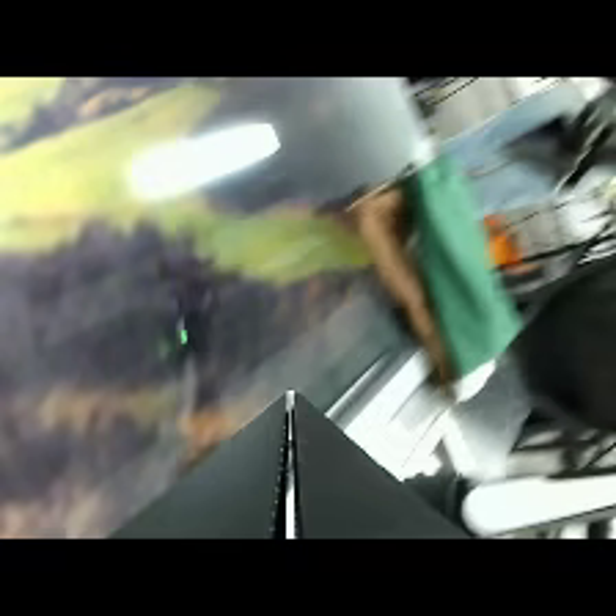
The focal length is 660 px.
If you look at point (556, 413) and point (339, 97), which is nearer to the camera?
point (339, 97)

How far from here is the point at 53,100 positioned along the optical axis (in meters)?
0.567

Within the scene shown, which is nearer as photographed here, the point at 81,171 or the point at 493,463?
the point at 81,171

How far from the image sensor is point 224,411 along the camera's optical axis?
64.4cm

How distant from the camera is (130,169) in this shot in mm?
618

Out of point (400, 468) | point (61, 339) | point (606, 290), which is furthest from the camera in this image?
point (606, 290)

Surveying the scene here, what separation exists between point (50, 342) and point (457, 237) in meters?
0.617

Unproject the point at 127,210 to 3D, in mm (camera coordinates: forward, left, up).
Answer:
(603, 145, 99)

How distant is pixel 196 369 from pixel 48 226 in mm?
188

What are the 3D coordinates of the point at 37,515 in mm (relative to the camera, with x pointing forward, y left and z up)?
(475, 180, -142)

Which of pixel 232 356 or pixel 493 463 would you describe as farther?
pixel 493 463

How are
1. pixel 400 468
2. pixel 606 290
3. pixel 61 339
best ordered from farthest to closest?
pixel 606 290 → pixel 400 468 → pixel 61 339

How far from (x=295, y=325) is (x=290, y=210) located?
146 mm

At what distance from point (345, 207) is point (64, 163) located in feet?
1.443

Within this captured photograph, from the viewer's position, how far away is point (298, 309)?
775 mm

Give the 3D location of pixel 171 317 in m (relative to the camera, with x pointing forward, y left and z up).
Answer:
(0.615, 0.107, 0.001)

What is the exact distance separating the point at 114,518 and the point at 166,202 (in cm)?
29.8

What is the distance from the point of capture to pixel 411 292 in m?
0.963

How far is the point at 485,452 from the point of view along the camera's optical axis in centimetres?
109.9

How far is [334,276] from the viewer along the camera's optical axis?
85.2 centimetres

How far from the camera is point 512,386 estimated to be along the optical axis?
1262 millimetres

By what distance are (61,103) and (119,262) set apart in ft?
0.480

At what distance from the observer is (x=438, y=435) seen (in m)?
0.934
